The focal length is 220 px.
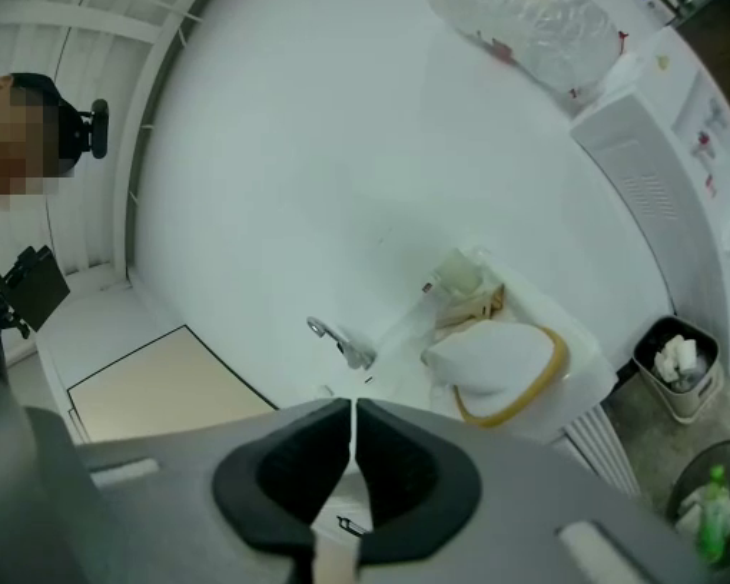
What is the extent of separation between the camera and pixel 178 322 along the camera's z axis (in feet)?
4.226

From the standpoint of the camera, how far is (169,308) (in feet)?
4.210

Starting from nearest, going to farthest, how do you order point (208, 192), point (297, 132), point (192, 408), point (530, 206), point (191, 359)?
point (530, 206) → point (297, 132) → point (208, 192) → point (192, 408) → point (191, 359)

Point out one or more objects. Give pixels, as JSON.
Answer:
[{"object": "round bin", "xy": [723, 508]}]

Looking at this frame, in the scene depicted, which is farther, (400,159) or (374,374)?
(374,374)

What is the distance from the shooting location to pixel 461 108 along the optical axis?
44.2 cm

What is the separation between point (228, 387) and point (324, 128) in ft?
4.619

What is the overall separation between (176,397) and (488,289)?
60.75 inches

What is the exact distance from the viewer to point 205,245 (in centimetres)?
90.8

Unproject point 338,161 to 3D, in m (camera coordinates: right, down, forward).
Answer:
(-0.077, -0.397, 0.592)

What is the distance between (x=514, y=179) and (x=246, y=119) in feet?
3.057

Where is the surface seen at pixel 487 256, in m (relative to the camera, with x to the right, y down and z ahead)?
(0.306, -0.087, 0.500)

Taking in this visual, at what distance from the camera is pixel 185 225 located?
3.046ft

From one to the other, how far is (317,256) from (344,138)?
1.275ft

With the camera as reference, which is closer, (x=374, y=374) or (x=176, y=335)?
(x=374, y=374)

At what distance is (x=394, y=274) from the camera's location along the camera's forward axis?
0.651 m

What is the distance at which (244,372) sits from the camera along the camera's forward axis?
1.131 meters

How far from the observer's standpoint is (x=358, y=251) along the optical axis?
2.180 feet
